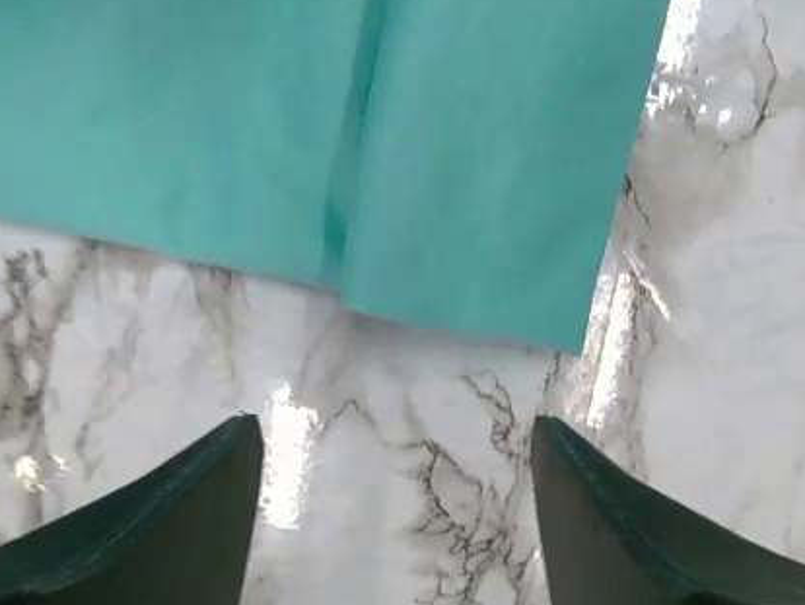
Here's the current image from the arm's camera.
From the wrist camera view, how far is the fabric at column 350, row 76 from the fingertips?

approximately 11.3 centimetres

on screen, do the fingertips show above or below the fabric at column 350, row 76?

below

